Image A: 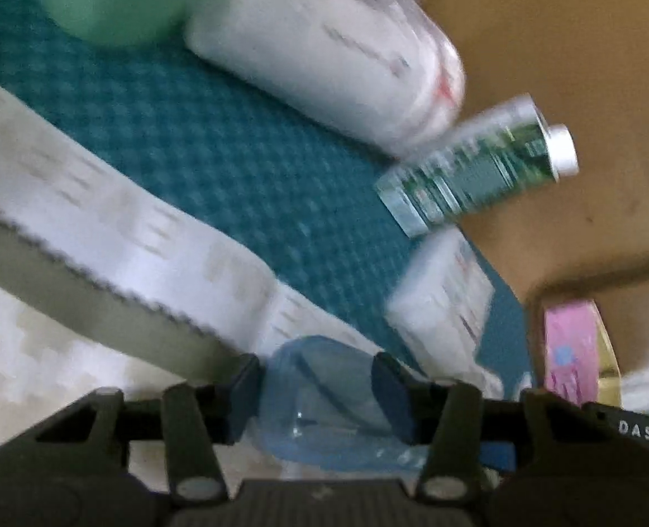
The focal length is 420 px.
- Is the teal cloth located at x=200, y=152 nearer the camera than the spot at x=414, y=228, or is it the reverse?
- the teal cloth located at x=200, y=152
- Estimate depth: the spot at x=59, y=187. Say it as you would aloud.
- nine centimetres
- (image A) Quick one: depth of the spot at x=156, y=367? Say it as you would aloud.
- ten centimetres
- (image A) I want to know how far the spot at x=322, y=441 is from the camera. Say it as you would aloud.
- thirteen centimetres
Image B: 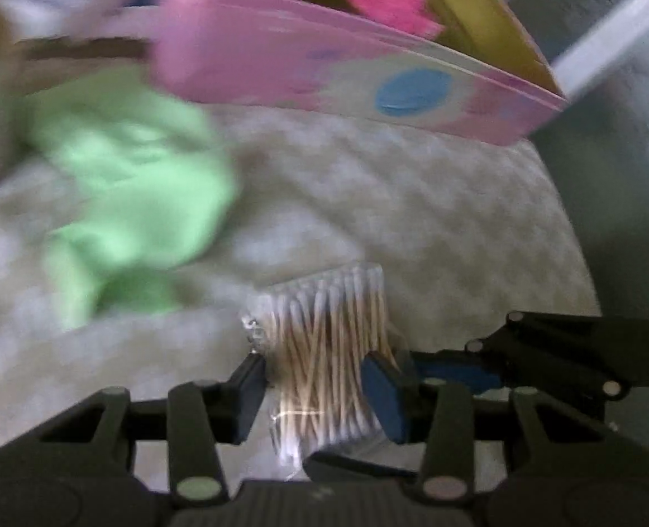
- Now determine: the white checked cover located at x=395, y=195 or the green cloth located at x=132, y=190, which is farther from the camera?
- the white checked cover
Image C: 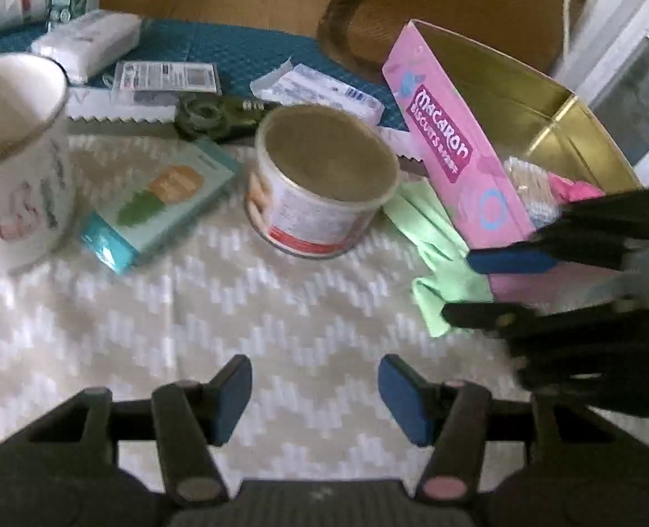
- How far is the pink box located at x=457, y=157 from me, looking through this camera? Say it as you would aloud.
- thirty-one centimetres
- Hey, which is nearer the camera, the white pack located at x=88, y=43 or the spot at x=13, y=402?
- the spot at x=13, y=402
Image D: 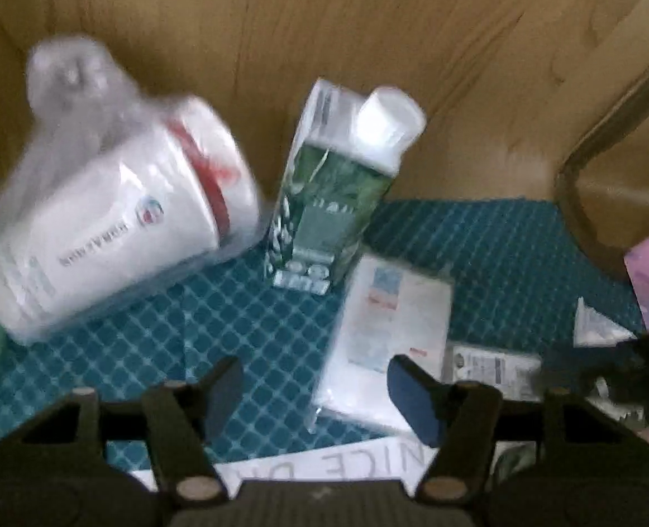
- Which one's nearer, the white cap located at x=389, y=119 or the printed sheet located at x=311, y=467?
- the white cap
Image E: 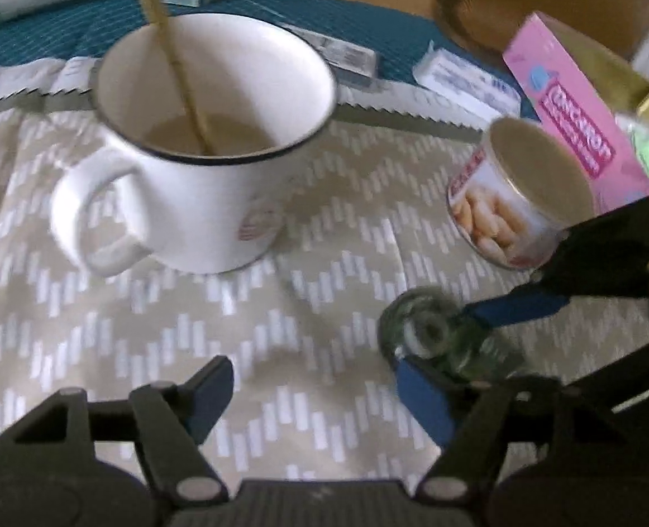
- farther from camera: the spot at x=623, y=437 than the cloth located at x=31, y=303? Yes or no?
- no
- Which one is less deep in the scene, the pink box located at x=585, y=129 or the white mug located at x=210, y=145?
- the white mug
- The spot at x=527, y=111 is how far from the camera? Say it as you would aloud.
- thirty-seven centimetres
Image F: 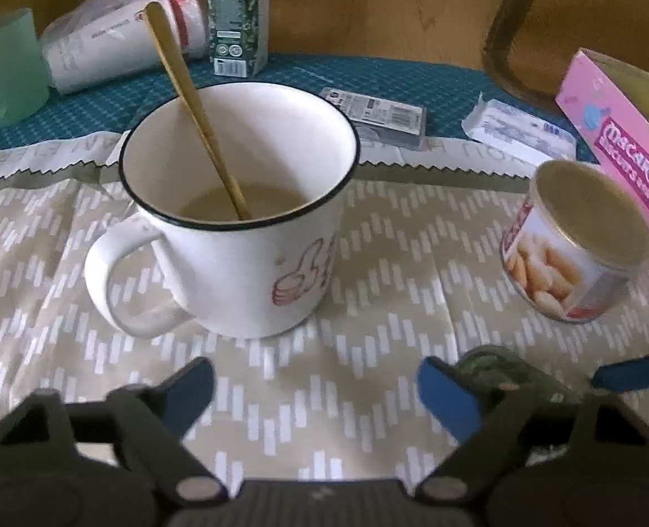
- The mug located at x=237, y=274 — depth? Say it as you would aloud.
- fifteen centimetres
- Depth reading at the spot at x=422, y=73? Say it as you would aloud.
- forty-one centimetres
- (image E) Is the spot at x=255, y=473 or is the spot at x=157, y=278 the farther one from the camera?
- the spot at x=157, y=278
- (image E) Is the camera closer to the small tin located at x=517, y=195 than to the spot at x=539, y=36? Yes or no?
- yes
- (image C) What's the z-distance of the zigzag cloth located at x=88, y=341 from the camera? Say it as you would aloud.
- eighteen centimetres
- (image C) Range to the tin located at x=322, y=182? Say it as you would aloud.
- twenty-two centimetres
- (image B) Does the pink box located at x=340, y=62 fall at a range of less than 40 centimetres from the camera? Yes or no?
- yes
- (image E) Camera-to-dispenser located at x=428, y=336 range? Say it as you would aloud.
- twenty centimetres
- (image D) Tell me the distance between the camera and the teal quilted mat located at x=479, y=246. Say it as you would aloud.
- thirty-two centimetres
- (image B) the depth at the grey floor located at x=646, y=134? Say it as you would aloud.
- thirty-four centimetres
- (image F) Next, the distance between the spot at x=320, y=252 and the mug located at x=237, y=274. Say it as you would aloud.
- four centimetres
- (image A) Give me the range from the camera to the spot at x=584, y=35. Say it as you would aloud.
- twenty-two centimetres
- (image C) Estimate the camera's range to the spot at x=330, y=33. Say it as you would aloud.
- forty-seven centimetres
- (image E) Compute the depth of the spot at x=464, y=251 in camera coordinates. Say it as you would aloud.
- twenty-five centimetres
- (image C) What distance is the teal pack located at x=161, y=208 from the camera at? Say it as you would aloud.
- twenty-three centimetres
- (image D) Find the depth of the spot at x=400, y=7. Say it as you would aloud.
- twenty centimetres
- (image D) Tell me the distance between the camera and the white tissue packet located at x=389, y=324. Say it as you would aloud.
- twenty-three centimetres
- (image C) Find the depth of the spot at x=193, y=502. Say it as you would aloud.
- five centimetres
